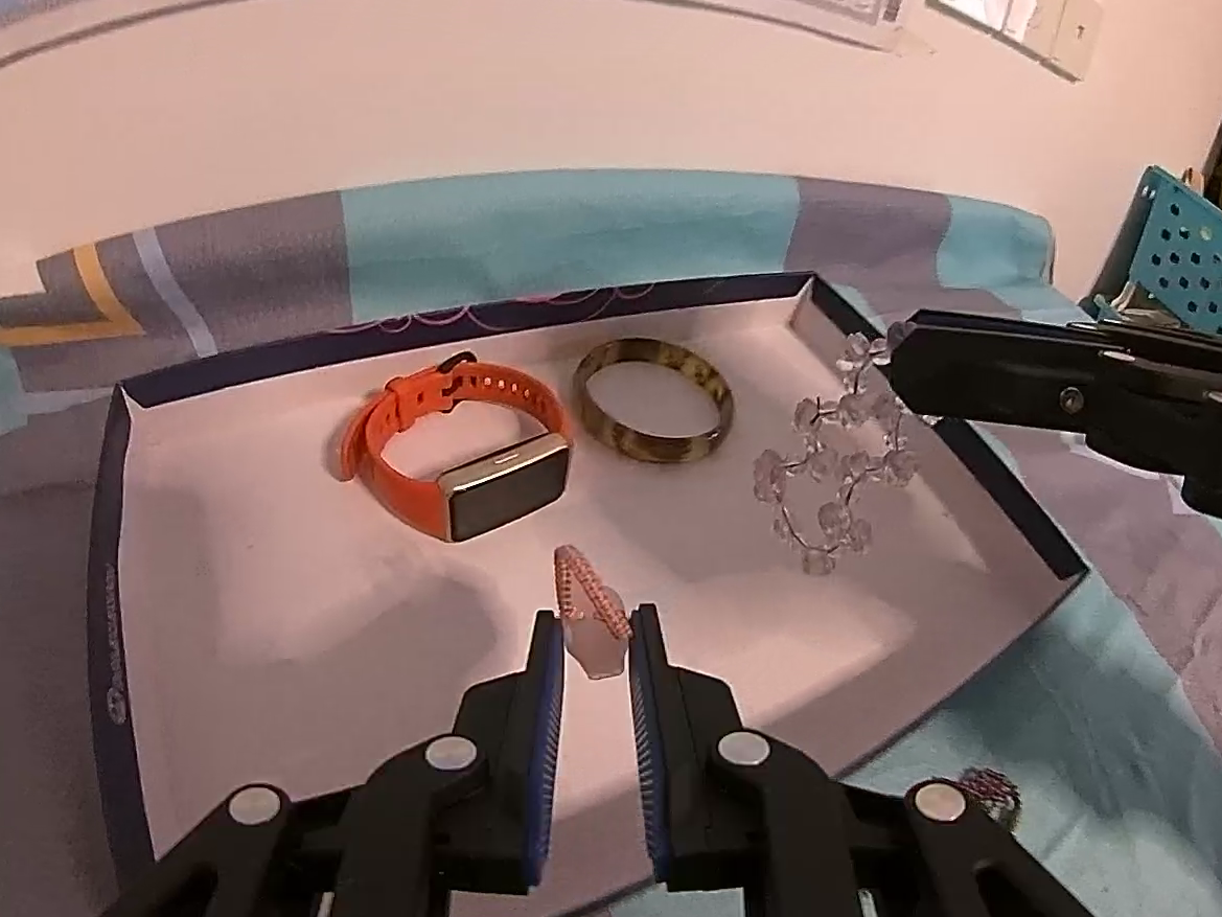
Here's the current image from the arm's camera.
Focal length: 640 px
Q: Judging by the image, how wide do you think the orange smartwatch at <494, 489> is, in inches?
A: 2.6 inches
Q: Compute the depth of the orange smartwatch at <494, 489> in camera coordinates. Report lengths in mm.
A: 182 millimetres
